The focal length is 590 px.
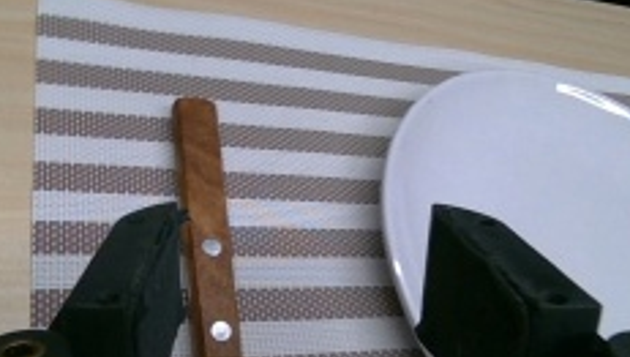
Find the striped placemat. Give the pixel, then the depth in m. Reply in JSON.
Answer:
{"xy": [91, 102], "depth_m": 0.204}

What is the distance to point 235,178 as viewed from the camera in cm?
20.8

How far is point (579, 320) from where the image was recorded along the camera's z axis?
0.244 ft

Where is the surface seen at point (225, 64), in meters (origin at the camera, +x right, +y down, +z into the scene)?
(-0.037, -0.046, 0.241)

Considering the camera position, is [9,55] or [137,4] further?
[137,4]

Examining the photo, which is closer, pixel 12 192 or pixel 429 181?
pixel 12 192

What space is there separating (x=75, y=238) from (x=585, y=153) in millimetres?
226

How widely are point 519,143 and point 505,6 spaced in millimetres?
120

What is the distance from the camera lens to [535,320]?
74 mm

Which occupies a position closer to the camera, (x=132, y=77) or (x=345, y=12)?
(x=132, y=77)

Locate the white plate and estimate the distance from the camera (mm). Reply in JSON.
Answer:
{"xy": [609, 208], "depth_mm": 269}

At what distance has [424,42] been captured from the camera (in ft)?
0.996

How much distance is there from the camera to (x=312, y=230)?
0.208 metres

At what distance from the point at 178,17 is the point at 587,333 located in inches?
8.37

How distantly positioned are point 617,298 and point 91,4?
23.8 centimetres

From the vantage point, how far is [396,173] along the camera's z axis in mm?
216

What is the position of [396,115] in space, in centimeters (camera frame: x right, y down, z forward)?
(3.4, -2.7, 26.2)

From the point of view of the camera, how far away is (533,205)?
0.252 m

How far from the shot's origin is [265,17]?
26.8 cm

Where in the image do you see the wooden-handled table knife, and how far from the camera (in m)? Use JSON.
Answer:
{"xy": [208, 306], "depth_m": 0.167}
